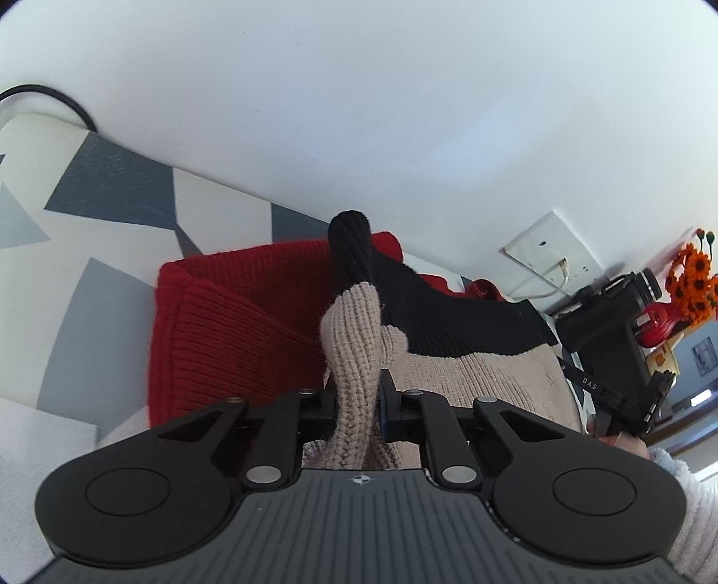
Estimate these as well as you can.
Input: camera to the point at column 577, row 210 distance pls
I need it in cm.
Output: around 35.9 centimetres
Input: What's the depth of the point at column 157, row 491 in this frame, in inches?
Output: around 1.9 inches
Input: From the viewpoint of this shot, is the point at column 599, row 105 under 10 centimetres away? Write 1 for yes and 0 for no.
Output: 0
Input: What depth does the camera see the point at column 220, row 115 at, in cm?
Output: around 20.6 centimetres
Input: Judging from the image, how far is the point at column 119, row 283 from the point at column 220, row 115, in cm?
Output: around 14.0 centimetres
